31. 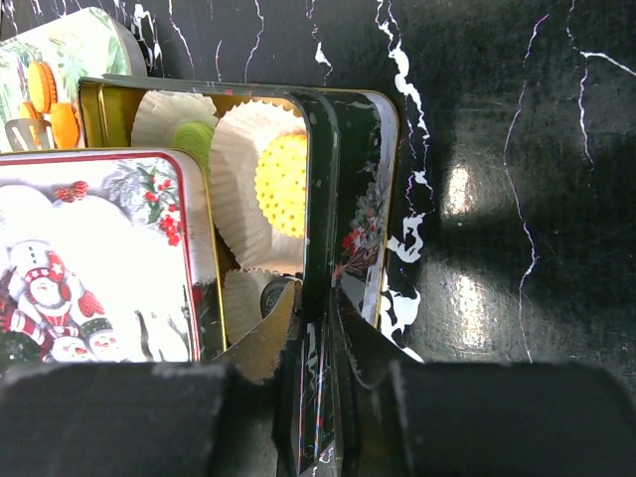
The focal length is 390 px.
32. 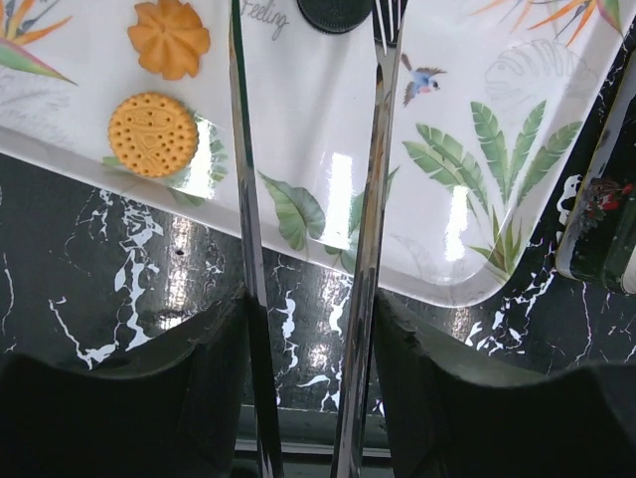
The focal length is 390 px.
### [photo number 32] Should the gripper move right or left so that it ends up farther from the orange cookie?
right

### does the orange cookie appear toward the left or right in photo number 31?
left

